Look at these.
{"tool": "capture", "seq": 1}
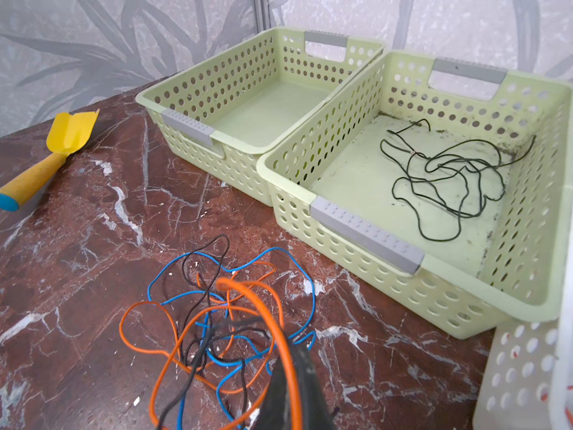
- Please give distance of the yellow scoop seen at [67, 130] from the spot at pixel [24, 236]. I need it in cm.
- 19.7 cm.
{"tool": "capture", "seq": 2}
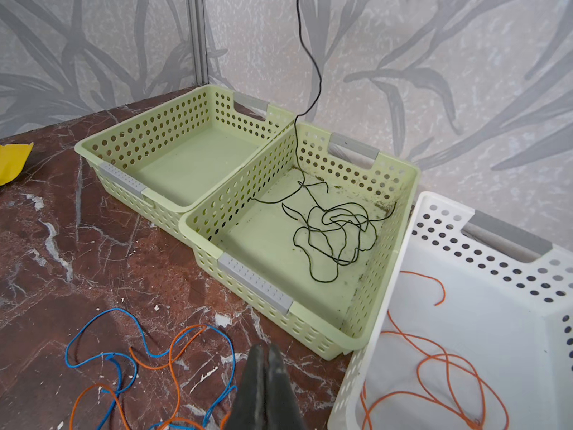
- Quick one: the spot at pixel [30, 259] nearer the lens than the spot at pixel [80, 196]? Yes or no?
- Yes.
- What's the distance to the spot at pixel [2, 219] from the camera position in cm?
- 30.3 cm.
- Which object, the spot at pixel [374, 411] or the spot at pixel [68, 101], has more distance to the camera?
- The spot at pixel [68, 101].
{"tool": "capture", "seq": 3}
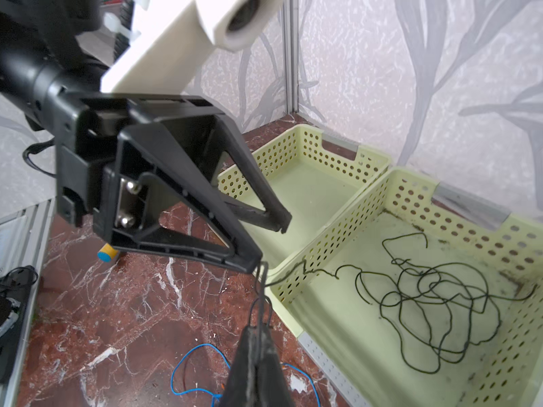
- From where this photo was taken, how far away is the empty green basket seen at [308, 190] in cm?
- 48.3 cm.
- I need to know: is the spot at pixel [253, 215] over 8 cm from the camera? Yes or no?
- Yes.
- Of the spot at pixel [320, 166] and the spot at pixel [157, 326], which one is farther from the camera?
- The spot at pixel [320, 166].
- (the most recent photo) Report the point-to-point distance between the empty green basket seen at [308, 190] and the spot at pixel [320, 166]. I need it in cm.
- 6.7 cm.
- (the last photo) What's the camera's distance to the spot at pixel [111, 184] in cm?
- 9.9 cm.
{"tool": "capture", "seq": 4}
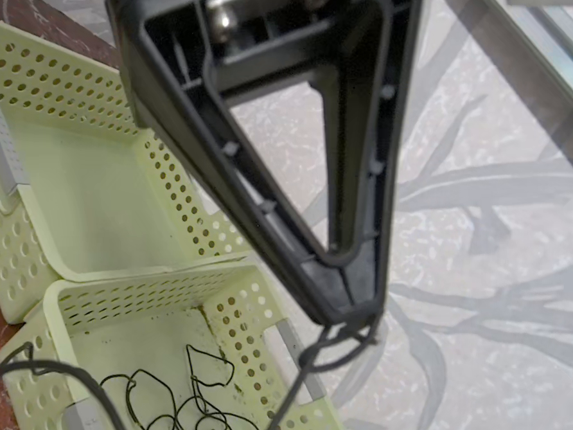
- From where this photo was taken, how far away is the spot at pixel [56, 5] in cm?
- 61.6 cm.
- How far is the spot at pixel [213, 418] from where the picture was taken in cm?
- 40.3 cm.
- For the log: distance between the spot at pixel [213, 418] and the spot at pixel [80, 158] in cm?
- 28.5 cm.
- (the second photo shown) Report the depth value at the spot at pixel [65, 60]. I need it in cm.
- 47.3 cm.
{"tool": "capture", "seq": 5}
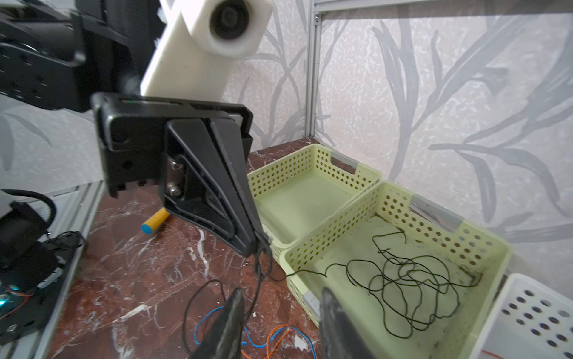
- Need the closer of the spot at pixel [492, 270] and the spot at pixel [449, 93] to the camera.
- The spot at pixel [492, 270].
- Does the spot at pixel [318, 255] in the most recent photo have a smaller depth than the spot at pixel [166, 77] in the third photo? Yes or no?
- No.
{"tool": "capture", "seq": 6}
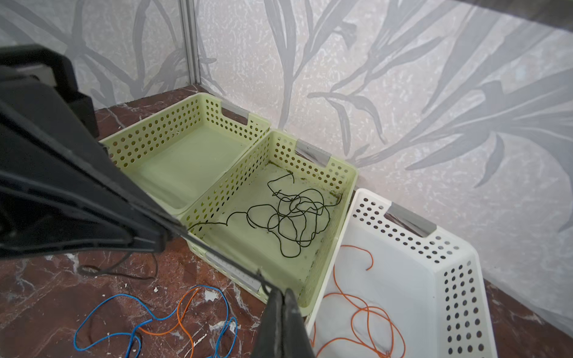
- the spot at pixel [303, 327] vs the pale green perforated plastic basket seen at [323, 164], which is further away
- The pale green perforated plastic basket seen at [323, 164].
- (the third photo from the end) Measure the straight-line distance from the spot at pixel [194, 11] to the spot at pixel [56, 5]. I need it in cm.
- 66.8 cm.
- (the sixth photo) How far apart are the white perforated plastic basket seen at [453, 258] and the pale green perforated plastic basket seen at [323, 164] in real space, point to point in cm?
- 28.1 cm.
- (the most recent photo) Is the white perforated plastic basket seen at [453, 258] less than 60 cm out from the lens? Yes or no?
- Yes.
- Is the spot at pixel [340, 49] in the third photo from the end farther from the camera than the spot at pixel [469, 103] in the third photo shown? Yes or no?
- No.
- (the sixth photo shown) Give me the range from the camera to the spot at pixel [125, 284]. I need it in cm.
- 28.7 cm.
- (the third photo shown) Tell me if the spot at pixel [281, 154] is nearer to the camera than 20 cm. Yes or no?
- No.
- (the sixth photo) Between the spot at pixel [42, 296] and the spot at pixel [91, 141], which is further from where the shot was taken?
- The spot at pixel [42, 296].
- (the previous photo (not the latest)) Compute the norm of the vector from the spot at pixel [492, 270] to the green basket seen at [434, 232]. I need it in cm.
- 9.6 cm.
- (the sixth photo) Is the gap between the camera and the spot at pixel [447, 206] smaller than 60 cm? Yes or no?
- Yes.
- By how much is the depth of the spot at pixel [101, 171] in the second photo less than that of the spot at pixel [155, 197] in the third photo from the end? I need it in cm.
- 22.6 cm.
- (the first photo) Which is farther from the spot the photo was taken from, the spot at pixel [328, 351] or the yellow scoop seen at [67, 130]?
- The yellow scoop seen at [67, 130].
